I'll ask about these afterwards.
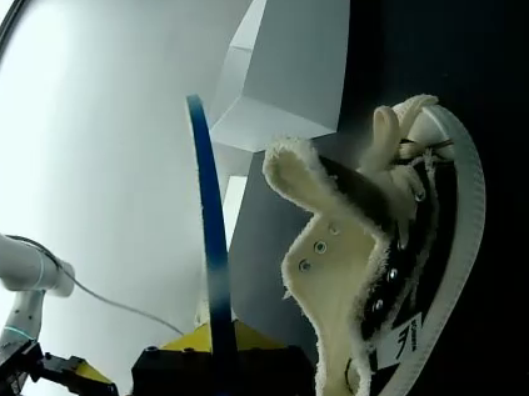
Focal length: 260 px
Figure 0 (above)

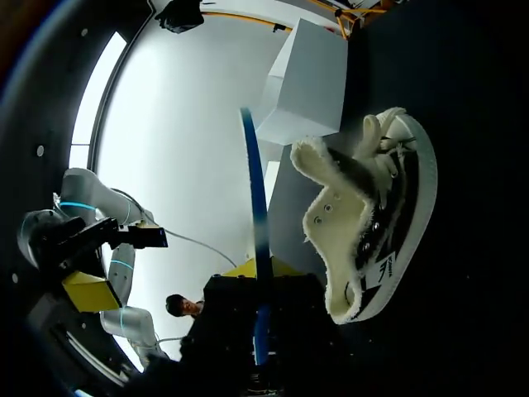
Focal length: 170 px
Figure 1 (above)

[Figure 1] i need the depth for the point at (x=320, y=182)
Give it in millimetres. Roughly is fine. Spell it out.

One hundred seventy-seven millimetres

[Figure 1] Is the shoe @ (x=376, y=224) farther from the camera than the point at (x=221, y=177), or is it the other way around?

The point at (x=221, y=177)

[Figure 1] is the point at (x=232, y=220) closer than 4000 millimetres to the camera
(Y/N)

Y

